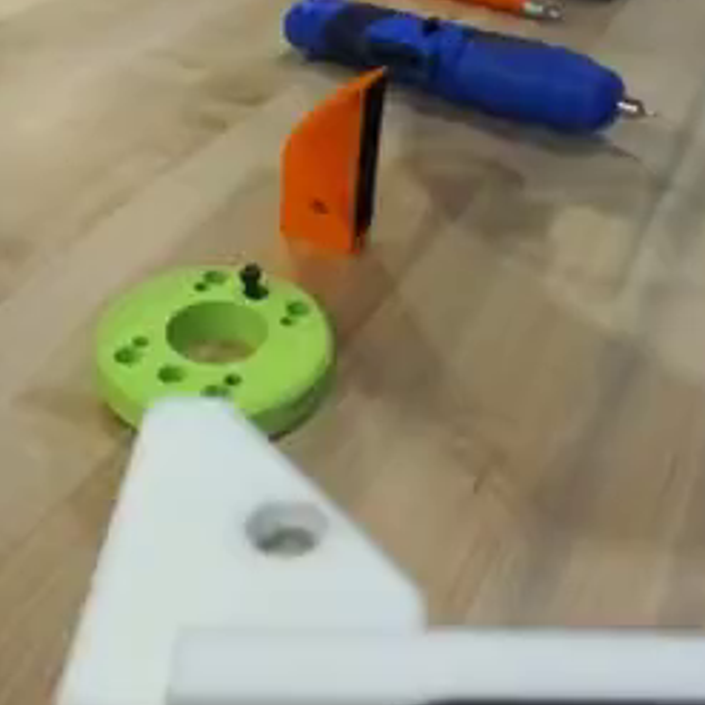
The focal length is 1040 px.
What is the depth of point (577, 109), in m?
0.578
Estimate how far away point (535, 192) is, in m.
0.546
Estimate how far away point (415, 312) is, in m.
0.454
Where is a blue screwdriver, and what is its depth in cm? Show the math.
Pixel: (520, 78)
Edge pixels: (285, 21), (645, 111)
Size in the image = √((645 - 285)² + (111 - 21)²) = 371 px
Real size ≈ 22.1 cm
Distance = focal length · real size / size in the image = 1040 · 22.1 / 371 = 62.0 cm
